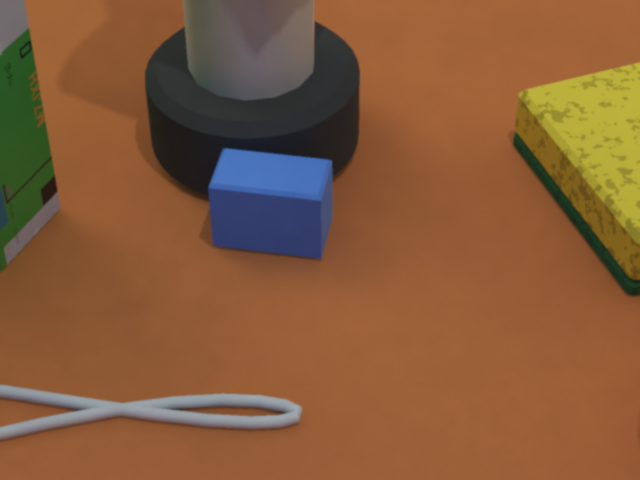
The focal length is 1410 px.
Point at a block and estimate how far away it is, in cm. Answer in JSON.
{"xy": [271, 203], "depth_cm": 45.2}
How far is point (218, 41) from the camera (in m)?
0.460
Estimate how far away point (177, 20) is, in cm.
57.2
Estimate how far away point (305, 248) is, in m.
0.463
